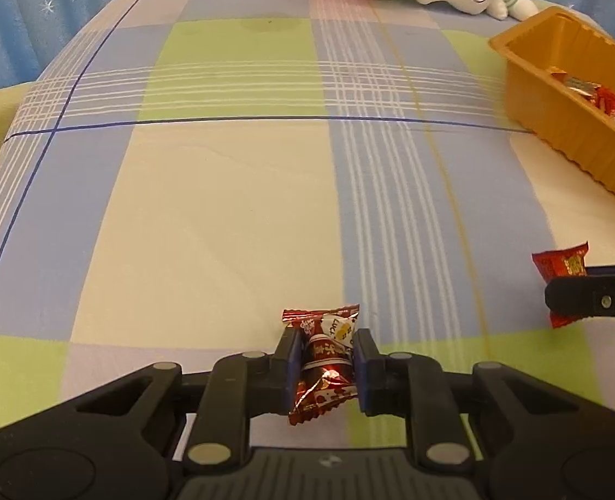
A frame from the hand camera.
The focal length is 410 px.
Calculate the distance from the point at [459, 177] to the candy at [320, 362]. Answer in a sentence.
distance from the point at [459, 177] to the candy at [320, 362] is roughly 18.1 cm
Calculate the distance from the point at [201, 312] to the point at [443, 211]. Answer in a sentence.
distance from the point at [201, 312] to the point at [443, 211] is roughly 15.8 cm
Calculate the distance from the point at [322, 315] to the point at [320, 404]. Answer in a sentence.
distance from the point at [322, 315] to the point at [320, 404] is roughly 3.6 cm
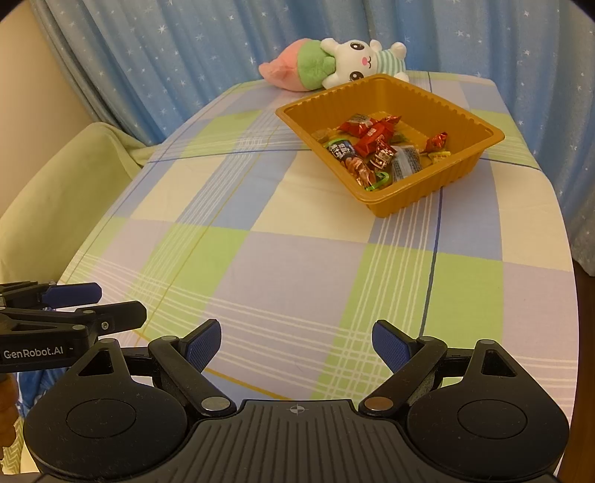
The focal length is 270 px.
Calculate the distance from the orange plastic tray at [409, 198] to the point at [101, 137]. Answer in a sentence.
distance from the orange plastic tray at [409, 198] to the point at [101, 137] is roughly 146.5 cm
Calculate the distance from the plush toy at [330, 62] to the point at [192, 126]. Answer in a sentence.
distance from the plush toy at [330, 62] to the point at [192, 126] is roughly 38.6 cm
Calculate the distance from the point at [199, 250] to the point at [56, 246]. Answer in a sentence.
distance from the point at [199, 250] to the point at [56, 246] is roughly 118.0 cm
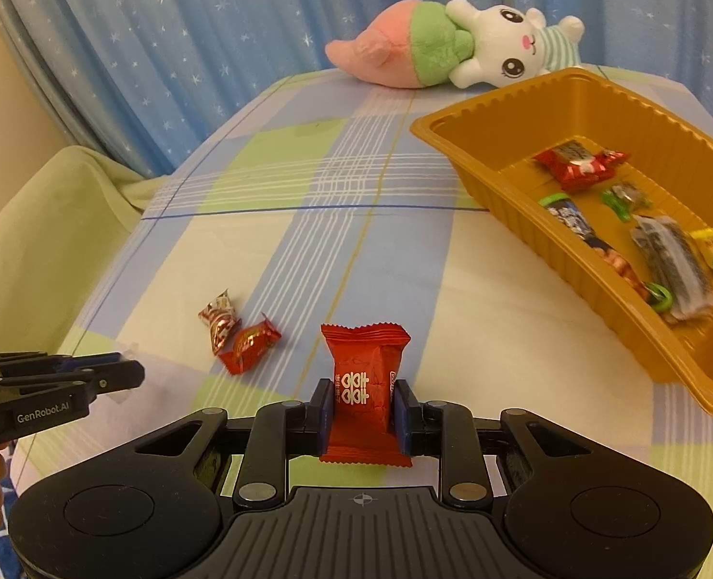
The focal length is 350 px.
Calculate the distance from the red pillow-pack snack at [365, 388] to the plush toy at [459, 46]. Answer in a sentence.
distance from the red pillow-pack snack at [365, 388] to the plush toy at [459, 46] is roughly 42.2 cm
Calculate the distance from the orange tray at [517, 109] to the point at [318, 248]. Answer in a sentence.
distance from the orange tray at [517, 109] to the point at [318, 248] is roughly 21.2 cm
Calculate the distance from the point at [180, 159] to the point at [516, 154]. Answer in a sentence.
distance from the point at [180, 159] to the point at [516, 154] is roughly 110.4 cm
